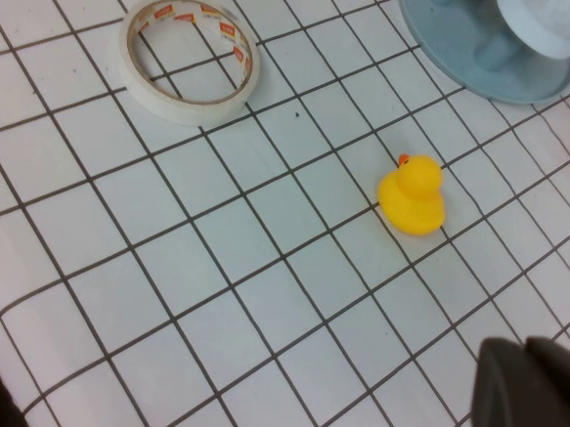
- Point column 57, row 207 — depth?
- 12.8 inches
- I'd like the distance from the camera to point column 75, row 82.
- 14.0 inches
- How far is point column 36, row 56 from me, looking through this camera?
- 13.9 inches
- Looking at this photo, what's the depth of point column 192, row 170?
- 14.2 inches
- Is point column 263, row 284 nearer than 9.9 inches to the camera or not?
- No
- Camera-to-point column 363, row 353 range?
- 14.0 inches
